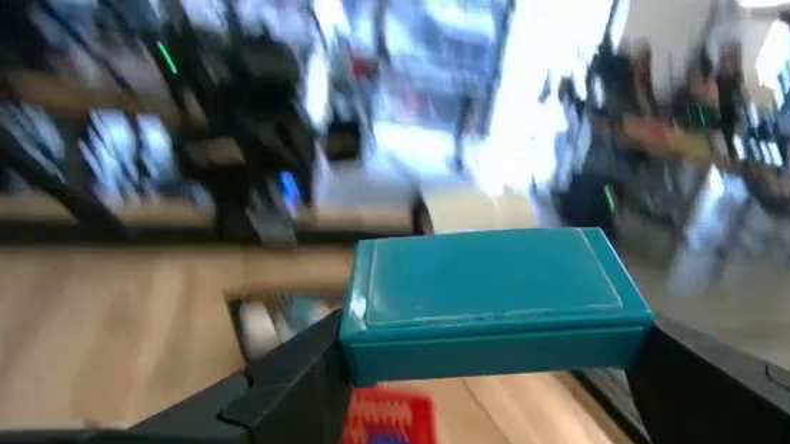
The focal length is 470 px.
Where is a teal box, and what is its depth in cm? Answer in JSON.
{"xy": [500, 301], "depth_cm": 9.7}
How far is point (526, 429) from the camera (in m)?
0.463
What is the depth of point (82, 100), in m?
1.304
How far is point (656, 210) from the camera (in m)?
3.346
